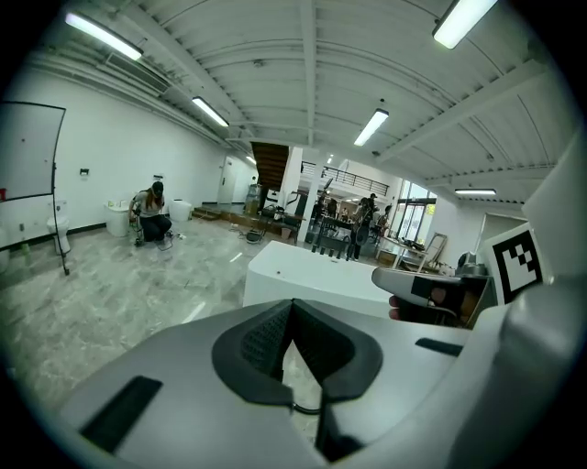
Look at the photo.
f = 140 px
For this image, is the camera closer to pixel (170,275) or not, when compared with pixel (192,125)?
yes

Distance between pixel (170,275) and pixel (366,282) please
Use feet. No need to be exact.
7 ft

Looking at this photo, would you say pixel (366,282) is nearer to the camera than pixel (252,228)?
yes

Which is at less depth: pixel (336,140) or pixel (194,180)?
pixel (336,140)

